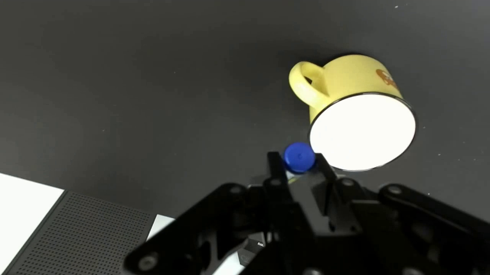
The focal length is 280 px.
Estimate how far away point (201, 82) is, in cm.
35.0
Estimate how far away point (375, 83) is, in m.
0.235
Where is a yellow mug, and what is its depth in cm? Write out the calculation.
Location: (363, 127)
Opposite edges: (338, 57), (375, 167)
Size in the image = √((375 − 338)² + (167 − 57)²) = 116 px
Actual size ≈ 11.5 cm
Depth = focal length × actual size ÷ size in the image = 280 × 11.5 ÷ 116 = 27.8 cm
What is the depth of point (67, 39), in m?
0.334
